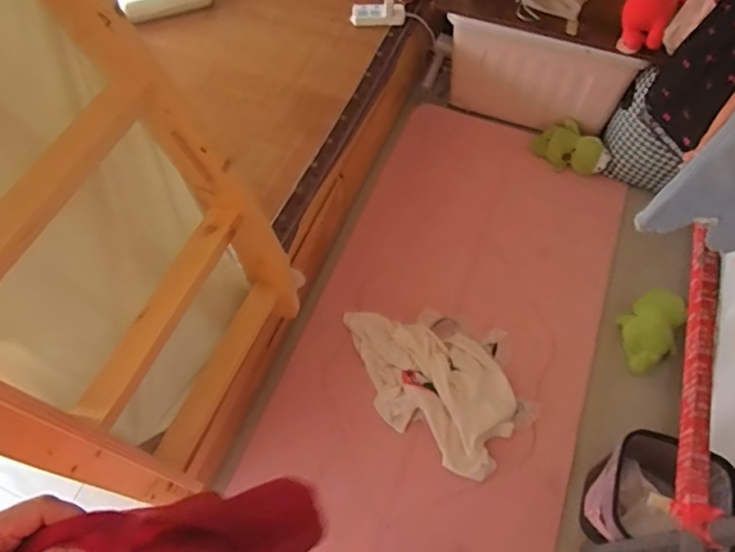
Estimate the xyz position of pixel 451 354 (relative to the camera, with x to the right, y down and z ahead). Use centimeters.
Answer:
(22.6, 21.0, 140.7)

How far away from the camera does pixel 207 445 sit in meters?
1.19

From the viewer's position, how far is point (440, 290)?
5.085ft

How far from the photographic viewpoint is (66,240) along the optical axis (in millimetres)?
806

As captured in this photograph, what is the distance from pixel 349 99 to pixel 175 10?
64.5cm

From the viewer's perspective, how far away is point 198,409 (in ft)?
3.34

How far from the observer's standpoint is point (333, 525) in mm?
1251

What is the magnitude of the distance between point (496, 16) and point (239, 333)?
3.980ft

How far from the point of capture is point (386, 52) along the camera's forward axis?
5.149 ft

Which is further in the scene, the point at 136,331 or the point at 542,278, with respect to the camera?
the point at 542,278

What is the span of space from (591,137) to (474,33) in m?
0.50

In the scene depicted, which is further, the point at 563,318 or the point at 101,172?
the point at 563,318

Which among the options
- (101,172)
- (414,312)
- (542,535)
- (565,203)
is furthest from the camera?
(565,203)

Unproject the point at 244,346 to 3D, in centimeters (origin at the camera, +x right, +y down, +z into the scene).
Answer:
(-25.5, 14.5, 108.4)

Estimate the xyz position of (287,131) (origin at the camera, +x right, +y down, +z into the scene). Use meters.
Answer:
(-0.222, -0.401, 1.451)

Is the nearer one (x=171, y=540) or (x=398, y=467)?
(x=171, y=540)

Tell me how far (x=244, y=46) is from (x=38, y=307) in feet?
3.59

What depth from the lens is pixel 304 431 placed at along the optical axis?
135.3 cm

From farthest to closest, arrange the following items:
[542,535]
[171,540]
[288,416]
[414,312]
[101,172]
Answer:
1. [414,312]
2. [288,416]
3. [542,535]
4. [101,172]
5. [171,540]

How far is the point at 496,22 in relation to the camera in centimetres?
158.7

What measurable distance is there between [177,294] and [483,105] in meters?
1.35

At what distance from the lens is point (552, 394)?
138.0 centimetres

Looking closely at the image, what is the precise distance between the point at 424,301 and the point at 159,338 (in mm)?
871
